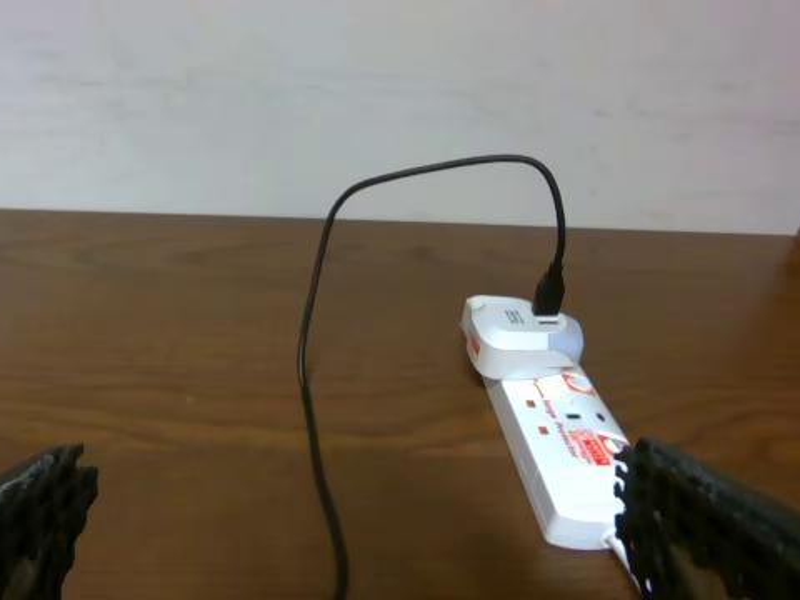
To grasp the charger at 520,337, the jaws have to slide right.
The lateral correction needed for the socket at 565,450 is to the right.
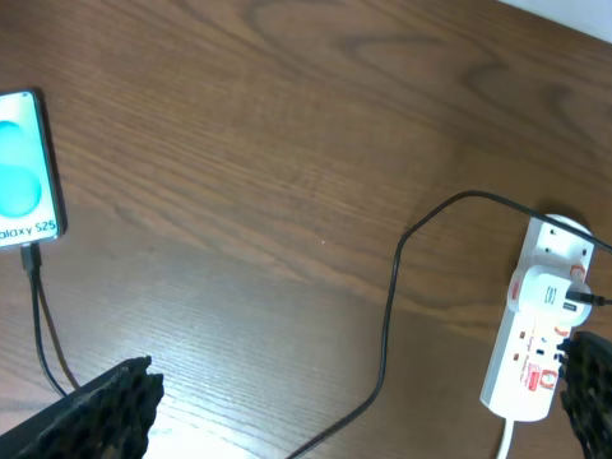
To grasp the pale strip at 534,334, the jaws have to slide right.
